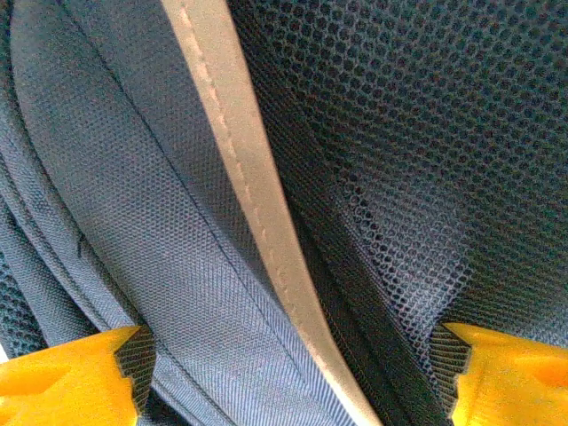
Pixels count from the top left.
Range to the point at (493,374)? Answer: 6.6 cm
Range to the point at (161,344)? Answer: 11.0 cm
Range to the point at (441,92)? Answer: 7.2 cm
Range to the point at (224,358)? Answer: 10.6 cm
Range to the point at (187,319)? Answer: 10.1 cm
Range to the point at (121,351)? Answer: 7.7 cm
